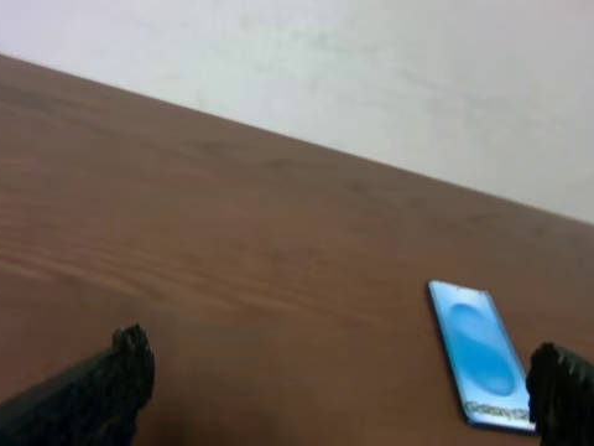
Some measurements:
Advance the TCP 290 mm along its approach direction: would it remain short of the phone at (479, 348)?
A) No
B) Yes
A
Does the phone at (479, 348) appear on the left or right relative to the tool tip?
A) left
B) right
B
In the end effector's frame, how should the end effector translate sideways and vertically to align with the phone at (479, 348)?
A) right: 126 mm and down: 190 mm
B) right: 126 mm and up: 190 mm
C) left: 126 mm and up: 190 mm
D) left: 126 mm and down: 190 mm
A
